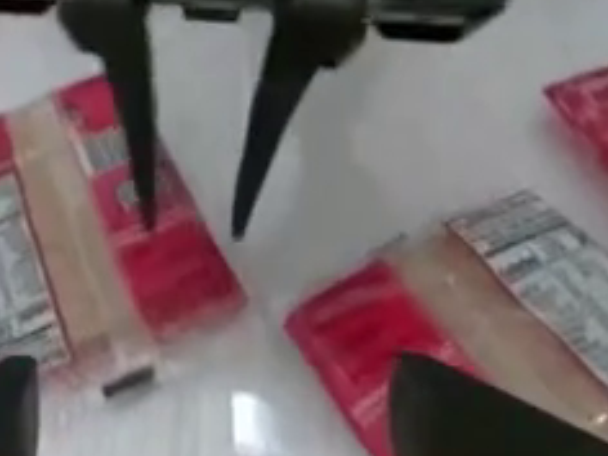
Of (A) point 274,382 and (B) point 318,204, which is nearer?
(A) point 274,382

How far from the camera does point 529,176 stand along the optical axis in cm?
34.0

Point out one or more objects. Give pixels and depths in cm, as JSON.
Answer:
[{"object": "face-down bag", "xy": [65, 258], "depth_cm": 32.0}]

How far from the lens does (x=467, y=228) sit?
1.013 feet

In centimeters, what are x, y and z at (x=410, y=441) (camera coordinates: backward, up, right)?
(-10.2, -2.5, 1.2)

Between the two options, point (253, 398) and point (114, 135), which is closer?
point (253, 398)

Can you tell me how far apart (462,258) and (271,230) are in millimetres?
77

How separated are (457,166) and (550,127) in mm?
40

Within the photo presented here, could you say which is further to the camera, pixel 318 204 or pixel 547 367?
pixel 318 204

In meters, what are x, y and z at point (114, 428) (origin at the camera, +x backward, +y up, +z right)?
(-0.283, -0.070, -0.066)

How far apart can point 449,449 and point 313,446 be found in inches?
7.34

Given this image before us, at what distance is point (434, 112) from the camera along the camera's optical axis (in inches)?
14.58

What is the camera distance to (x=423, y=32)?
0.303m

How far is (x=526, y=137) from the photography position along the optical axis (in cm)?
35.4

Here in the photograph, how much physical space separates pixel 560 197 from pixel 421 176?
51 mm

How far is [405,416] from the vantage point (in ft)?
0.341

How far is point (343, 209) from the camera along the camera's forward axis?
34.0cm

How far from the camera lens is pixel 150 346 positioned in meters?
0.296
